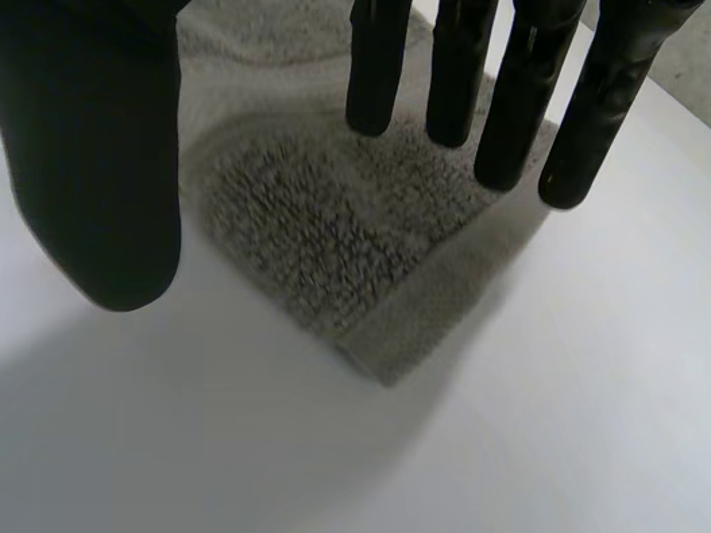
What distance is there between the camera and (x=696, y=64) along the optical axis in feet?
1.718

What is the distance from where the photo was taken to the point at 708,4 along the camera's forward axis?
0.499 meters

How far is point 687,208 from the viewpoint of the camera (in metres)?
0.332

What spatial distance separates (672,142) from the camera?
419 mm

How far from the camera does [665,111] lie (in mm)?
479

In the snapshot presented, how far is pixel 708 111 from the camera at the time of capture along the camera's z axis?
1.753 feet
